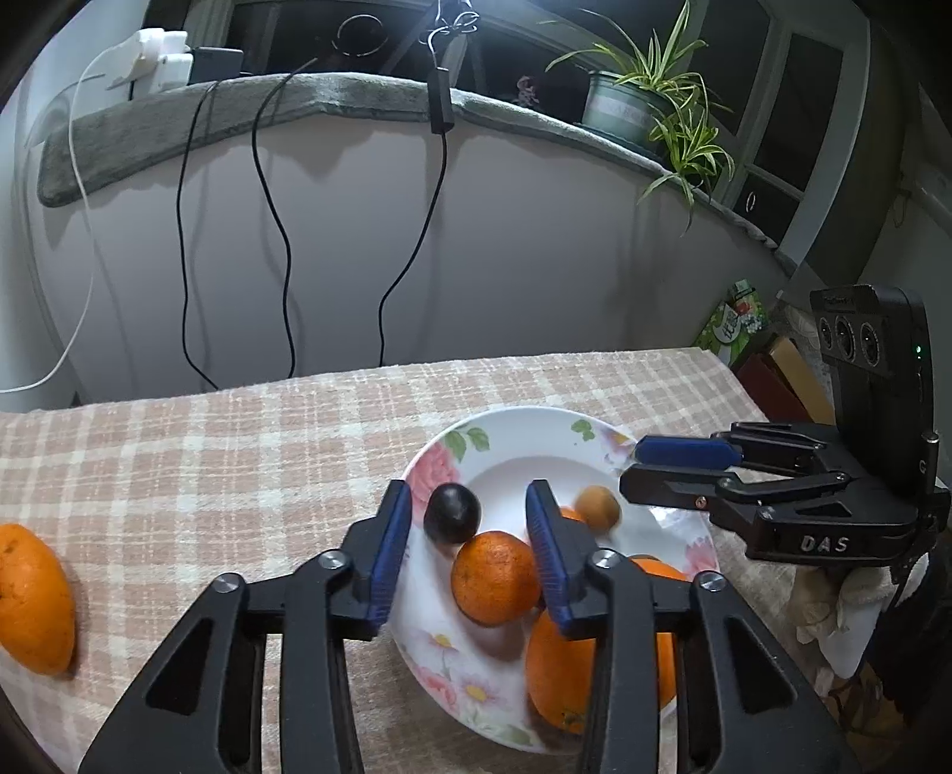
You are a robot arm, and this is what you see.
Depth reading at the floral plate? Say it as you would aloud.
Eleven centimetres
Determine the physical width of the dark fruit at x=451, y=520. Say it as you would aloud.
Two centimetres
